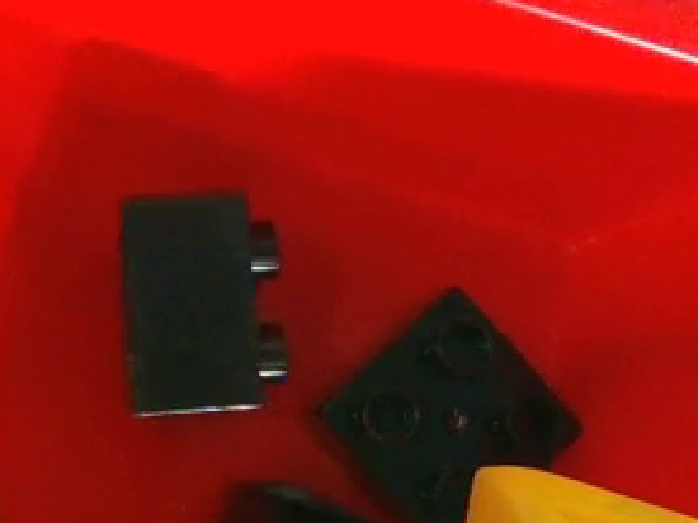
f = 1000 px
the point at (595, 102) depth (from camera) (centimetres): 13.0
the point at (595, 102) ↔ the point at (153, 341) distance (centimetres): 6.8
distance camera to the point at (673, 123) (centimetres): 13.0
the point at (671, 377) distance to camera (centimetres): 14.8
